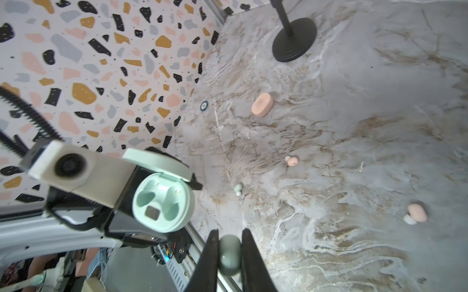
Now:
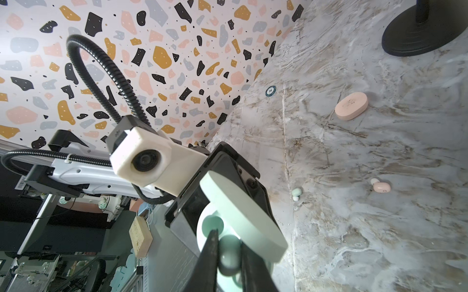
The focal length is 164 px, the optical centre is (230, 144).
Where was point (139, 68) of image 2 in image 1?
[56, 108]
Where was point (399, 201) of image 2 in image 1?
[305, 168]
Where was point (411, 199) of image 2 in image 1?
[311, 163]
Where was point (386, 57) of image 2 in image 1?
[278, 64]
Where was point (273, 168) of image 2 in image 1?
[217, 173]
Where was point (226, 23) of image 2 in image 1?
[149, 52]
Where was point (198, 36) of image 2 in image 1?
[122, 68]
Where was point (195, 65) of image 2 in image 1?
[125, 95]
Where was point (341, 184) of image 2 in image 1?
[268, 169]
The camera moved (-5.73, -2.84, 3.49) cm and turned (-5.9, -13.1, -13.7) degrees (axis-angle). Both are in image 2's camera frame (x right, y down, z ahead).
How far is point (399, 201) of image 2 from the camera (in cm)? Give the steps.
Match in image 1: (305, 168)
Lens distortion: small
With the camera's turn undone = (305, 168) rotated by (5.9, 13.1, 13.7) degrees = (347, 177)
Parallax in x = 347 − 399 = -52 px
Pixels from centre = 347 − 230 = 117 px
Depth = (focal length × move right − pixels from centre × move ahead) ÷ parallax = (164 × (-5.73) − 117 × 3.49) ÷ (-52) = (-939.72 − 408.33) ÷ (-52) = -1348.05 ÷ (-52) = 25.9 cm
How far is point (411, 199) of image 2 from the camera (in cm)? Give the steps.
Match in image 1: (311, 163)
Lens distortion: small
With the camera's turn undone = (311, 163) rotated by (5.9, 13.1, 13.7) degrees = (356, 174)
Parallax in x = 356 − 411 = -55 px
Pixels from centre = 356 − 230 = 126 px
Depth = (focal length × move right − pixels from centre × move ahead) ÷ parallax = (164 × (-5.73) − 126 × 3.49) ÷ (-55) = (-939.72 − 439.74) ÷ (-55) = -1379.46 ÷ (-55) = 25.1 cm
